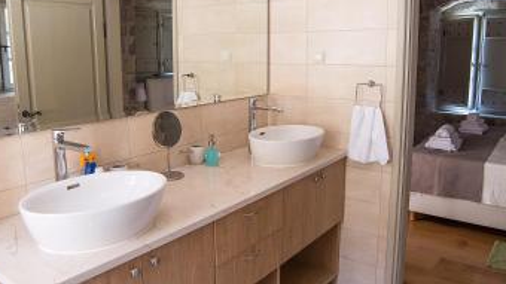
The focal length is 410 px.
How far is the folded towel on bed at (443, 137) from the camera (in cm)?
355.8
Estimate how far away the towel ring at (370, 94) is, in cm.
236.6
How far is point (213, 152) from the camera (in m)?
2.201
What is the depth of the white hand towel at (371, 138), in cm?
236.3
